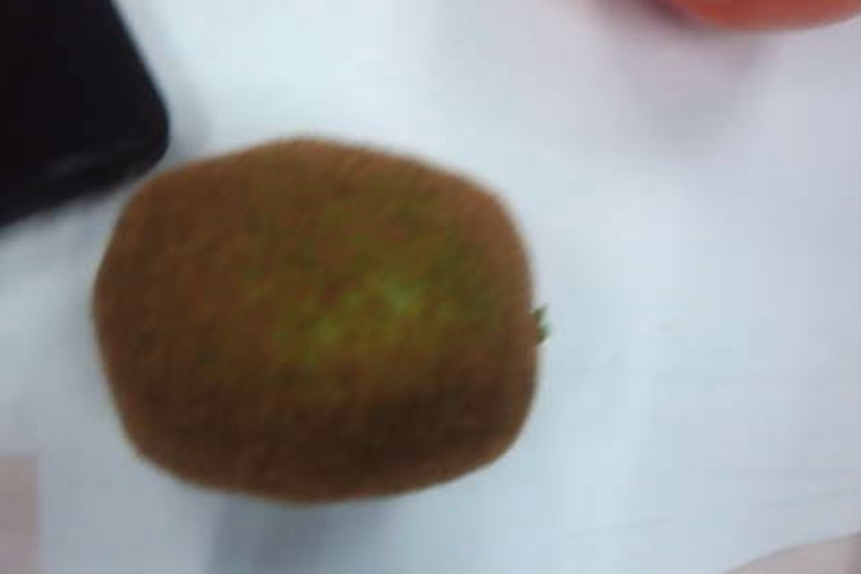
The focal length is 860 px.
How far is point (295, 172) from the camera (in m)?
0.13
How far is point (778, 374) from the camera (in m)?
0.19
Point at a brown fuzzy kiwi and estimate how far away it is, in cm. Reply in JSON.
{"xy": [314, 320], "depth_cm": 11.5}
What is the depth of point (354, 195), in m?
0.12
